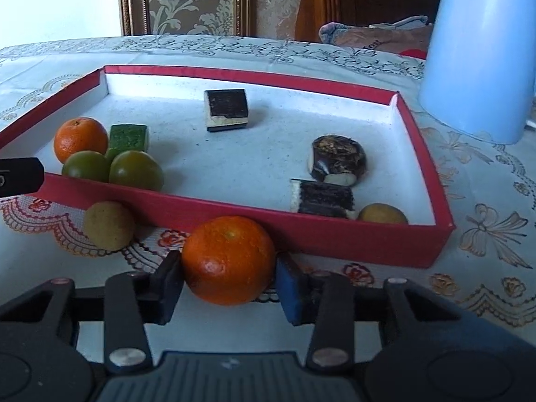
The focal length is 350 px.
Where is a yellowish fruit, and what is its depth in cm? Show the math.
Pixel: (109, 224)
Endpoints: (109, 201), (109, 250)
Size in pixels = 250 - 201 = 49 px
Physical size ≈ 2.7 cm
Depth = focal length × physical size / size in pixels = 350 × 2.7 / 49 = 19.3 cm
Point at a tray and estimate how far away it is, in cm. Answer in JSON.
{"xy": [238, 172], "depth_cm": 24.9}
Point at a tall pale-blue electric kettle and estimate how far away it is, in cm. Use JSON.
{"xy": [482, 80], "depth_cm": 28.4}
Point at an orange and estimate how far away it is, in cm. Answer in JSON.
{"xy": [230, 253], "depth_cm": 12.8}
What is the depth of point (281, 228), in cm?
17.2
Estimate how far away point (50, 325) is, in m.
0.06
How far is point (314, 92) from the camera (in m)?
0.32
